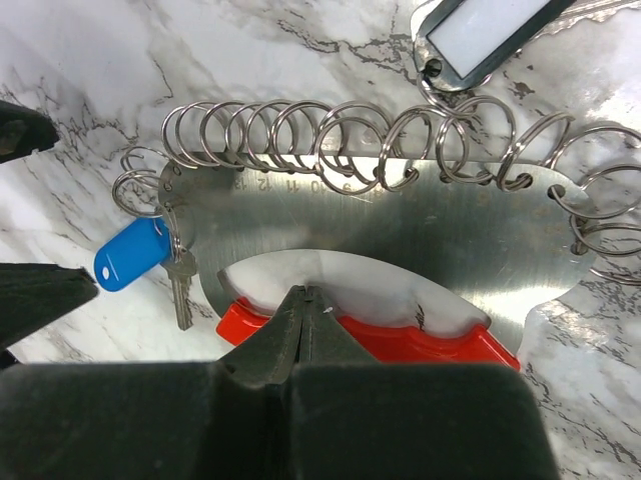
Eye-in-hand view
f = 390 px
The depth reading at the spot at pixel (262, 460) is 5 centimeters.
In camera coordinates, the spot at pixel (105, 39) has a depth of 15 centimeters.
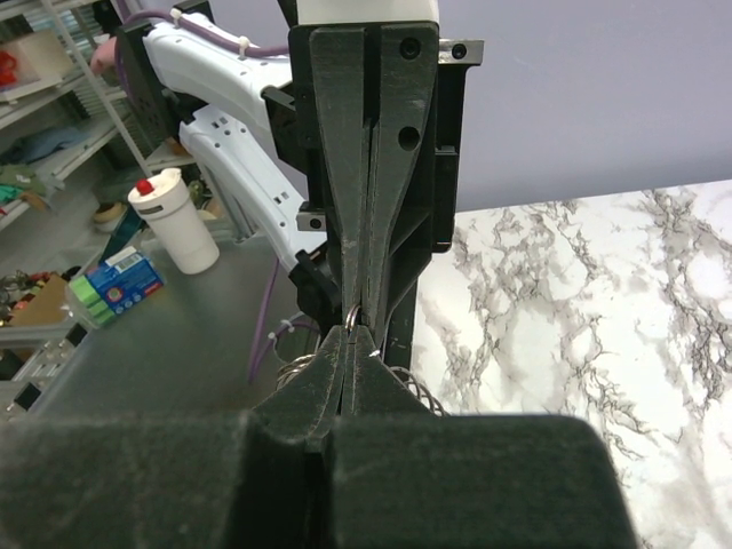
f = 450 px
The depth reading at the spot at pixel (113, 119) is 226 centimeters.
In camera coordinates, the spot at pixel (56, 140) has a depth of 229 centimeters.
